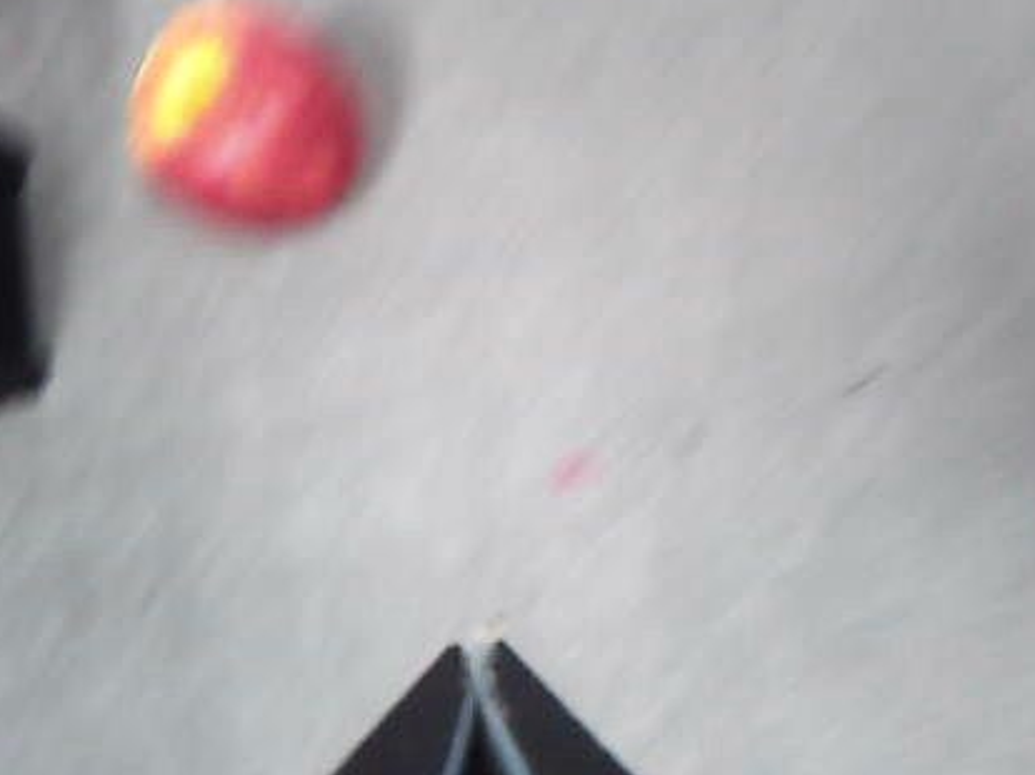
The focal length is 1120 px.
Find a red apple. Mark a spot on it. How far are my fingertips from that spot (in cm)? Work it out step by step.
Where the fingertips would meet: at (481, 671), depth ≈ 13.4 cm
Red apple: at (243, 108), depth ≈ 35.8 cm
Ahead = object depth - fingertip depth = 35.8 - 13.4 = 22.4 cm
Right of the fingertips ≈ -7.5 cm
Down from the fingertips ≈ -13.5 cm
Straight-line distance = √(ahead² + right² + down²) = √(22.4² + (-7.5)² + (-13.5)²) = 27.2 cm
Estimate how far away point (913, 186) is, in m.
0.328
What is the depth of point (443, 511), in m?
0.359
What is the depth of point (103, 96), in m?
0.474
